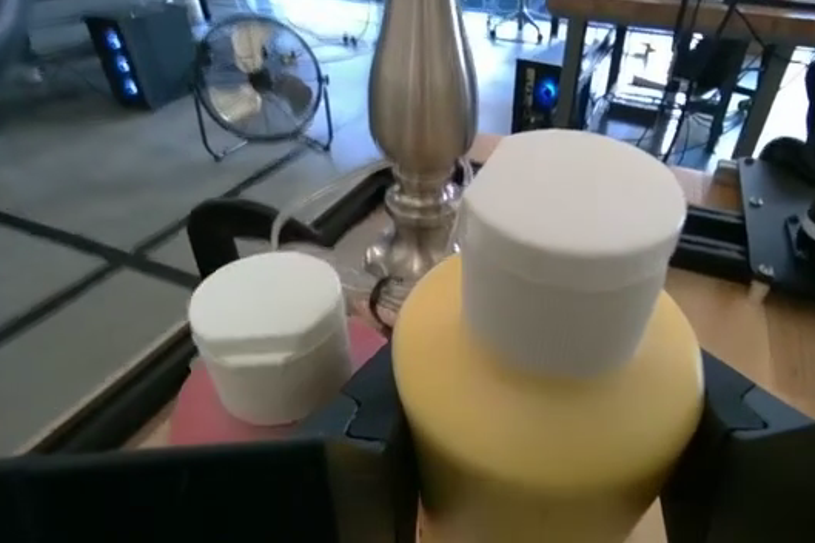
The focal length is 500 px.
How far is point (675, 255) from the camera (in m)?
0.38
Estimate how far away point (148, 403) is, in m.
0.26
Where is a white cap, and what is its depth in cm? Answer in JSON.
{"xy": [567, 242], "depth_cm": 5.2}
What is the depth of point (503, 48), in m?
3.84
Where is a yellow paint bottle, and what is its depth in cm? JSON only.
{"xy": [544, 404], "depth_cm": 6.6}
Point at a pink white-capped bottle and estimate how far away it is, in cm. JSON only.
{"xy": [267, 350], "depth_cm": 9.0}
